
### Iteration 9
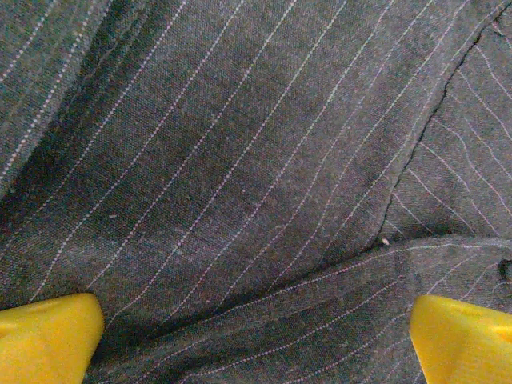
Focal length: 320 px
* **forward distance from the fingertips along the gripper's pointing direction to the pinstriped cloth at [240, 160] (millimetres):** 24

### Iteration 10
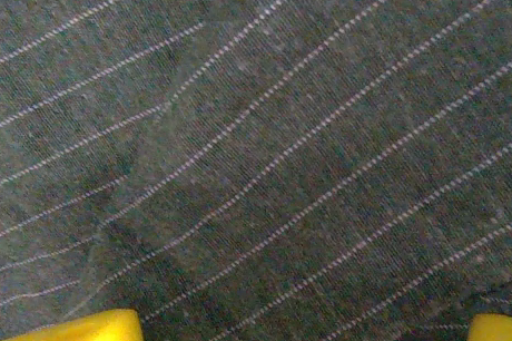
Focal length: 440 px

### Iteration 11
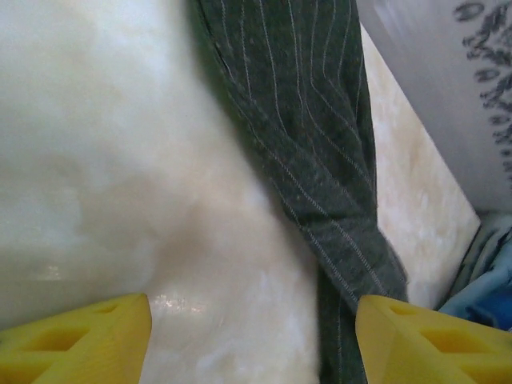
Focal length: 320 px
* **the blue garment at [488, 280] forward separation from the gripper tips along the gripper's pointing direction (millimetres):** 172

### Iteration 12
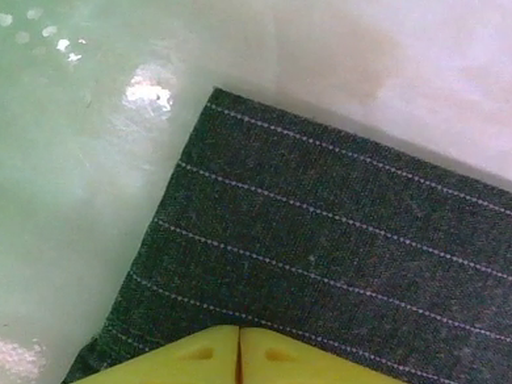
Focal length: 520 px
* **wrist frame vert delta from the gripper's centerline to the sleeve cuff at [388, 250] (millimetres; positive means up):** +14
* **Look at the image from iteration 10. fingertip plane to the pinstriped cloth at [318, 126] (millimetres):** 15
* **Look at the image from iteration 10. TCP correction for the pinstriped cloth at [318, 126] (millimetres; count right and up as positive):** [+3, +41]
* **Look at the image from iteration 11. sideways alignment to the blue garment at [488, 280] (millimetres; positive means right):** +233
